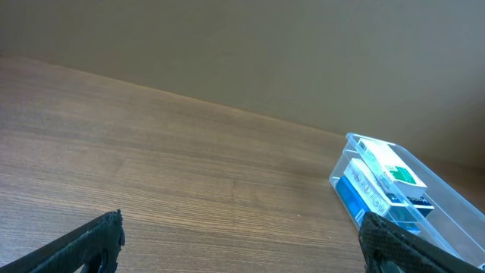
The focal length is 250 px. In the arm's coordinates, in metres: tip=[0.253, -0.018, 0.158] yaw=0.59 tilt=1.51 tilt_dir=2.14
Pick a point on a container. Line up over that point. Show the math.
Container: at (452, 227)
Spot straight below the gripper: below the image
Offset right in the image ≈ 0.353 m
Offset up in the image ≈ 0.177 m
Image right, in the arm's axes = (cos(yaw), sin(yaw)) = (cos(0.59), sin(0.59)) = (0.831, 0.556)
Image up, in the arm's axes = (-sin(yaw), cos(yaw)) = (-0.556, 0.831)
Move = offset right * image right + offset up * image up = 0.353 * (0.831, 0.556) + 0.177 * (-0.556, 0.831) = (0.195, 0.343) m
Target = tip + move = (0.253, -0.018) + (0.195, 0.343) = (0.448, 0.325) m
Distance to move = sqrt(0.195^2 + 0.343^2) = 0.395 m
Lined up before the move (within 0.02 m)? 0.395 >= 0.02, so no
